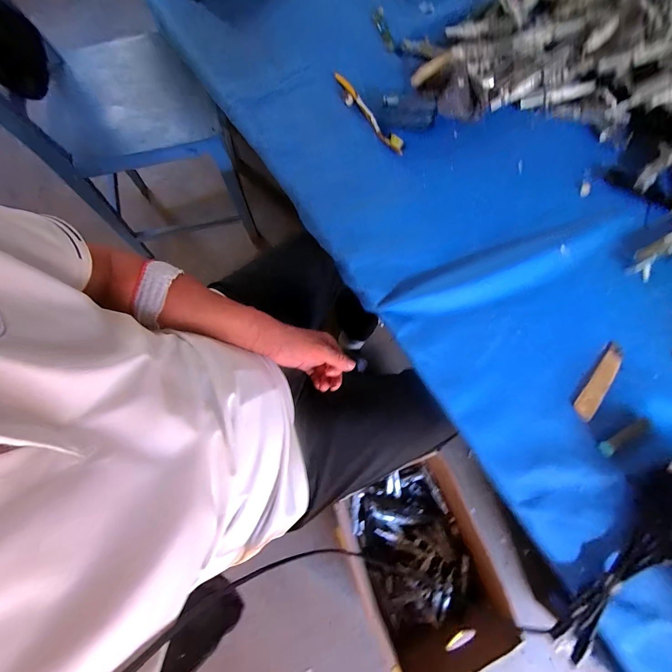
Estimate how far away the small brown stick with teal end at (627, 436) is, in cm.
34.7
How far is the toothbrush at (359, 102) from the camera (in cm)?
46.0
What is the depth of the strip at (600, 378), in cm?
36.1
